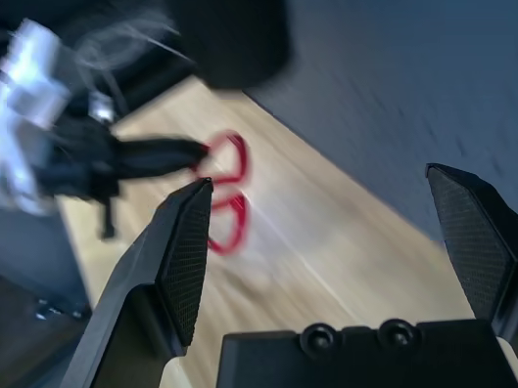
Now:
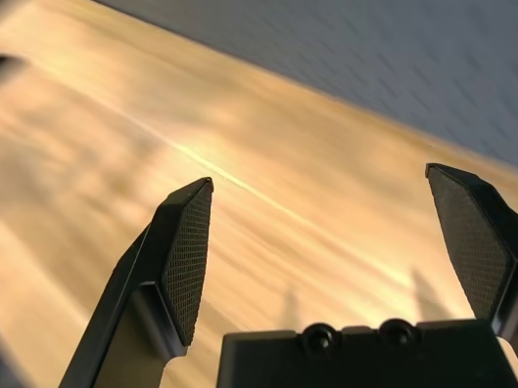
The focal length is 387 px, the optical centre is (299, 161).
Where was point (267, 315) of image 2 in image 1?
out of view
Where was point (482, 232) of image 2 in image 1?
on the gripper
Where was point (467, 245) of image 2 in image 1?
on the gripper
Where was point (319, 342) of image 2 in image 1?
on the gripper
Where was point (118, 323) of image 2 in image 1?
on the gripper
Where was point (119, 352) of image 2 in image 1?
on the gripper
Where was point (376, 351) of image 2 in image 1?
on the gripper
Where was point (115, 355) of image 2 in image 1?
on the gripper
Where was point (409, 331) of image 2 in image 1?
on the gripper
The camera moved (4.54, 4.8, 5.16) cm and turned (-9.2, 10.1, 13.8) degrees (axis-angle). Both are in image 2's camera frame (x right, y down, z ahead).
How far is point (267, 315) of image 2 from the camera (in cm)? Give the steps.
In image 1: out of view, so can't triangulate
Depth ≈ 24.7 cm
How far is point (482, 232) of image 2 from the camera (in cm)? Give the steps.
In image 1: it moves with the camera, so can't triangulate
Depth ≈ 9.1 cm
